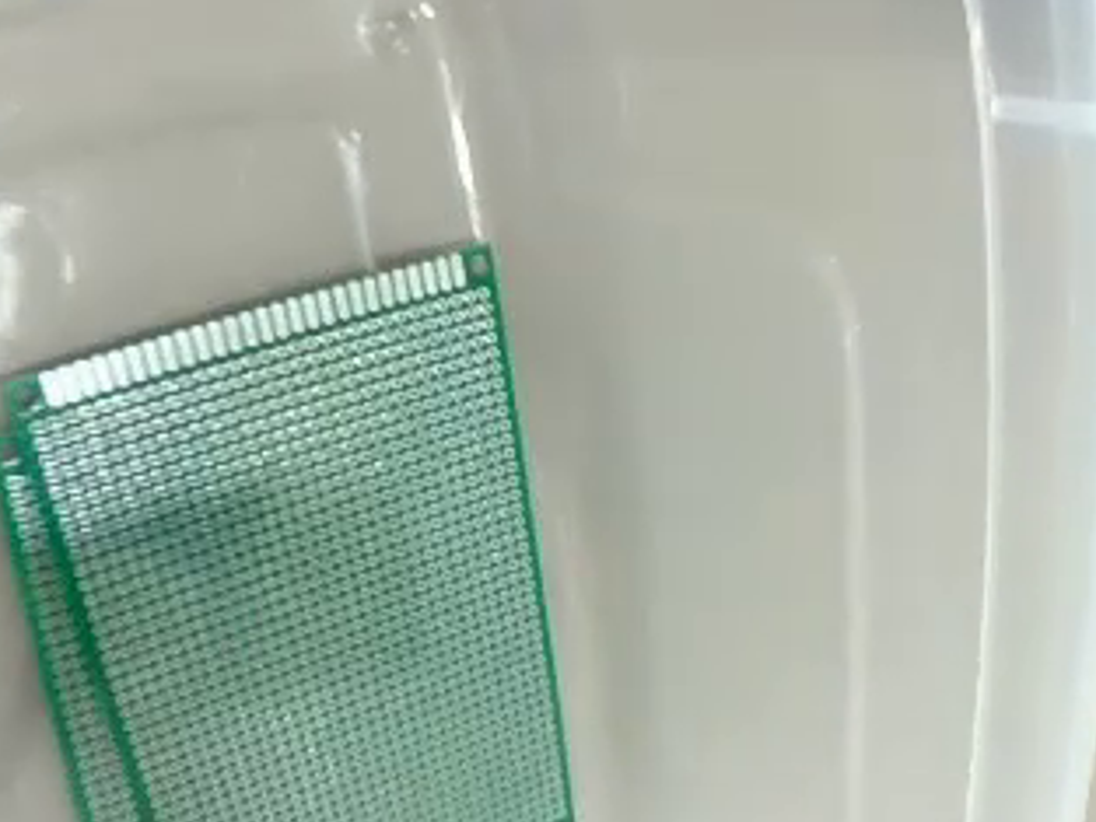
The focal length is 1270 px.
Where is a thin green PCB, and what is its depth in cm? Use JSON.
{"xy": [278, 487], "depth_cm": 19.8}
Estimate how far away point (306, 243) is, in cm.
18.8
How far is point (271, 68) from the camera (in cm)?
17.6
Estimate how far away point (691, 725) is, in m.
0.227
